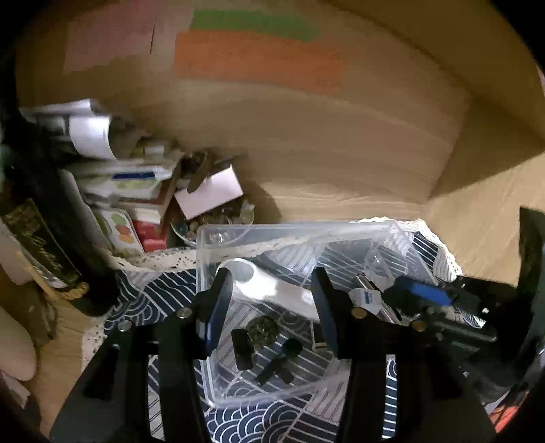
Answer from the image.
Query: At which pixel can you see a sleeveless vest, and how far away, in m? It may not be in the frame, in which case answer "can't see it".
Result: can't see it
Query: Looking at this photo, what's the depth of the spot at pixel 312,231 (m)?
Result: 0.229 m
